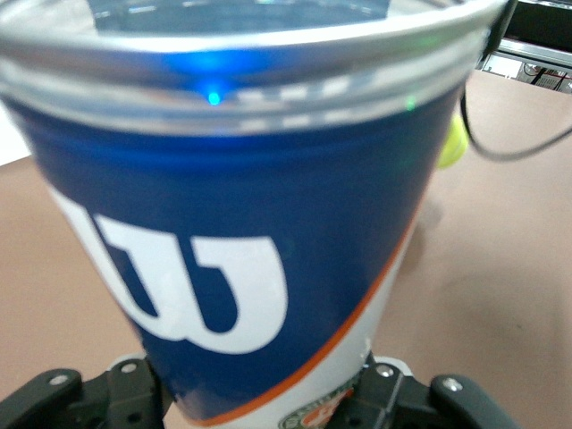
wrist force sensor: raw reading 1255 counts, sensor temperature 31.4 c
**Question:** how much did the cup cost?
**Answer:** i can't tell what it cost from a photo.

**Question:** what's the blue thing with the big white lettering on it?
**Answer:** it's a cup with a clear rim.

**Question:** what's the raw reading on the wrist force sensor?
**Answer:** the raw reading is 1255 counts.

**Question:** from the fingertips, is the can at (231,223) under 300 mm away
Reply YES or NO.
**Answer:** YES

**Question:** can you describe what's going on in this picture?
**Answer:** a blue and white cup with an orange stripe fills most of the view, with black gripper fingers on either side of its lower part. behind it is a tan surface with a dark cable and something yellow-green partly hidden by the cup.

